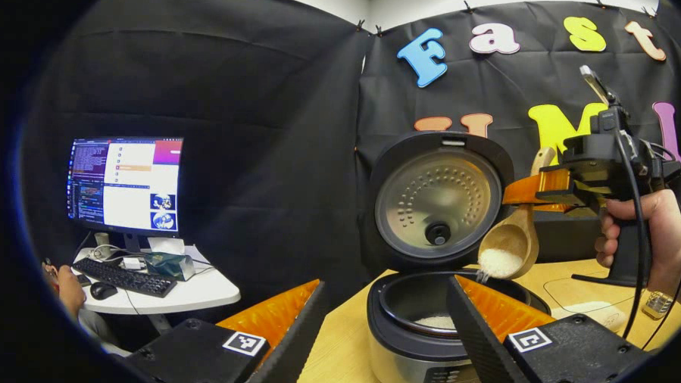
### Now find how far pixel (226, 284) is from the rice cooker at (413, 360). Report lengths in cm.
48.7 cm.

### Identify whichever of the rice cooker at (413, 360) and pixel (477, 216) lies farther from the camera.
Pixel (477, 216).

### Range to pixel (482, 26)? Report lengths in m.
0.660 m.

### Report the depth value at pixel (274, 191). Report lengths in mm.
894 mm.

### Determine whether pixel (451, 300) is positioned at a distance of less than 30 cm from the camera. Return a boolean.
True

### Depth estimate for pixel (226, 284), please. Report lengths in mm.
502 mm.

